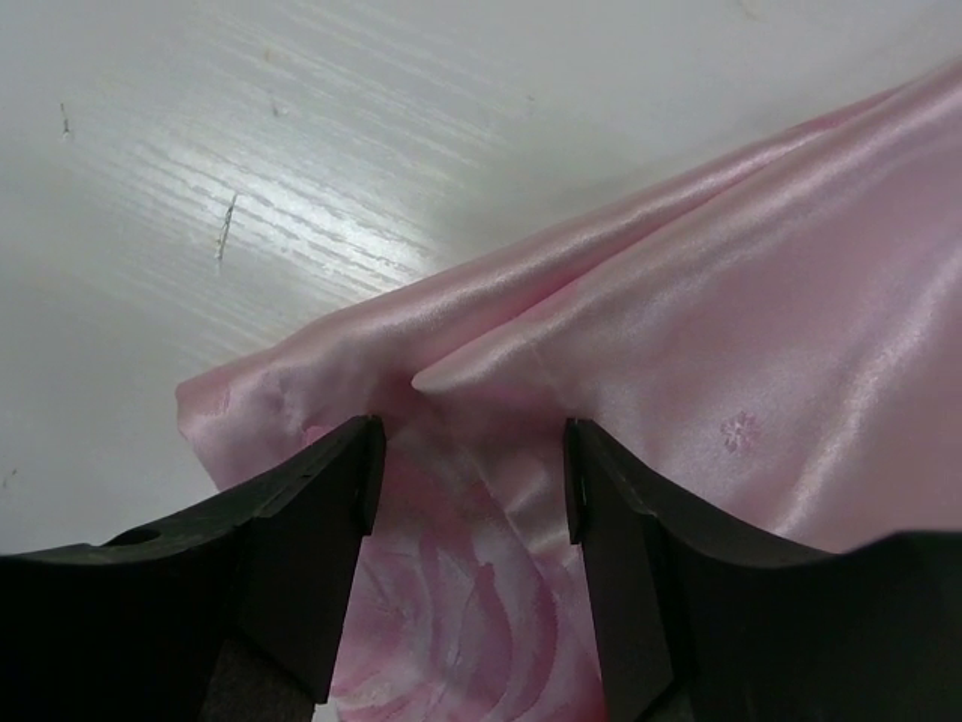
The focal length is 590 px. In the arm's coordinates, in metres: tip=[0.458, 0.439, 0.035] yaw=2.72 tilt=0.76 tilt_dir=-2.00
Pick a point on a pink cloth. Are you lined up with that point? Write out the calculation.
Pink cloth: pixel (753, 319)
Spot straight below the gripper: (471, 432)
Gap right in the image ~ 0.071 m
Gap up in the image ~ 0.029 m
Image right, in the arm's axes = (cos(yaw), sin(yaw)) = (cos(2.72), sin(2.72)) = (-0.912, 0.409)
Image up, in the arm's axes = (-sin(yaw), cos(yaw)) = (-0.409, -0.912)
Move = gap right * image right + gap up * image up = 0.071 * (-0.912, 0.409) + 0.029 * (-0.409, -0.912) = (-0.077, 0.003) m
New position = tip + move = (0.458, 0.439) + (-0.077, 0.003) = (0.381, 0.442) m
Length of the move = sqrt((-0.077)**2 + 0.003**2) = 0.077 m
Lined up (within 0.02 m)? 0.077 >= 0.02, so no
